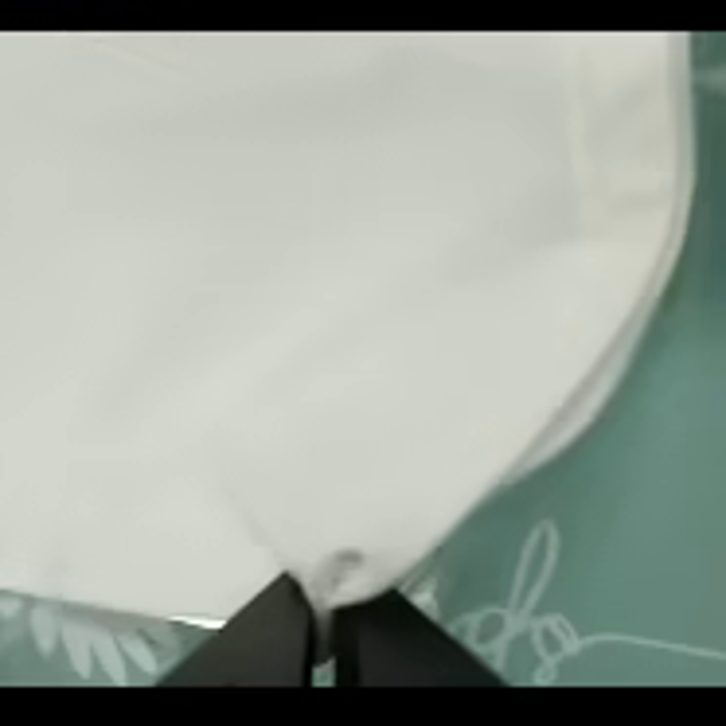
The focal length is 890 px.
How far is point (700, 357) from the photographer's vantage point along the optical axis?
0.578 ft

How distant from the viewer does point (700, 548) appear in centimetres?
18.9

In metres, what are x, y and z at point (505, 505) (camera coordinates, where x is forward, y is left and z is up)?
(0.214, -0.034, -0.034)

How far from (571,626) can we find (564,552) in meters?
0.020

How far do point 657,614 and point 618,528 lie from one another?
22 mm

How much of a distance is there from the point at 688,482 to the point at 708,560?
0.018m

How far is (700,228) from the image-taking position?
172mm

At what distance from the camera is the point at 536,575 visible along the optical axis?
0.694 feet

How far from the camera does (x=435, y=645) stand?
0.144 m

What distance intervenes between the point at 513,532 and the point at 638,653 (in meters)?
0.038

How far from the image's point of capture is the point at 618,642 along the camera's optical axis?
8.11 inches

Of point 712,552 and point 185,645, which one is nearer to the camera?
point 712,552

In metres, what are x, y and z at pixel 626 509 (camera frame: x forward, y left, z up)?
(0.194, -0.057, -0.032)

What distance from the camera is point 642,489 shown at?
191 mm

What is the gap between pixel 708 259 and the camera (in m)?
0.172

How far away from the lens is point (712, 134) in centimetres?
16.6

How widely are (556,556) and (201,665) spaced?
10.1 centimetres

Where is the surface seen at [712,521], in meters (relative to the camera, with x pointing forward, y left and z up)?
(0.186, -0.071, -0.033)

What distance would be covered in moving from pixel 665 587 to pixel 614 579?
0.011m
